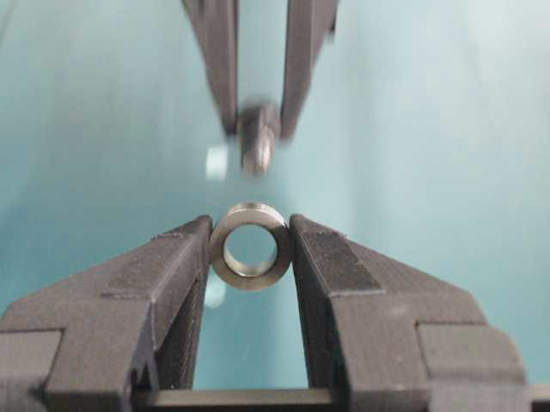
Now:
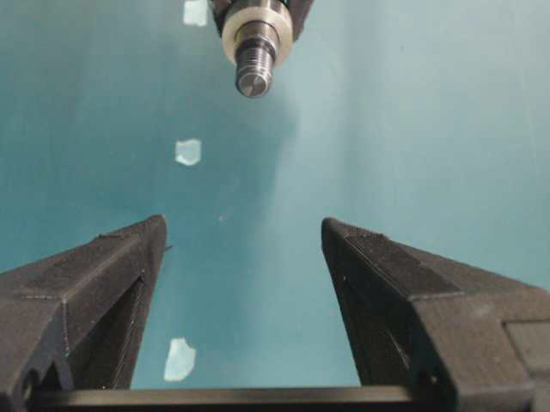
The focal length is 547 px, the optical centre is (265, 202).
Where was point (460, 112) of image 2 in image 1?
[460, 251]
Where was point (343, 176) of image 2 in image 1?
hidden
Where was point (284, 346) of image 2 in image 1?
out of view
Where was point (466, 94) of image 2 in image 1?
[464, 235]
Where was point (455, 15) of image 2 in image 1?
[446, 165]
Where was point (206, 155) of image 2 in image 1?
[230, 302]
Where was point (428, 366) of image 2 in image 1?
on the gripper
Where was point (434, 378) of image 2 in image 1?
on the gripper
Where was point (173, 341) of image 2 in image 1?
out of view
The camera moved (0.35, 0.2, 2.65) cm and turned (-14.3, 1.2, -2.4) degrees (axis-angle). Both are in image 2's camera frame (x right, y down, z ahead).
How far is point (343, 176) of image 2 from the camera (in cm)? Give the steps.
In image 1: hidden, so can't triangulate
Estimated depth ≈ 27.0 cm
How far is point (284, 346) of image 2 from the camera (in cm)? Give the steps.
In image 1: out of view, so can't triangulate
Estimated depth ≈ 23.9 cm
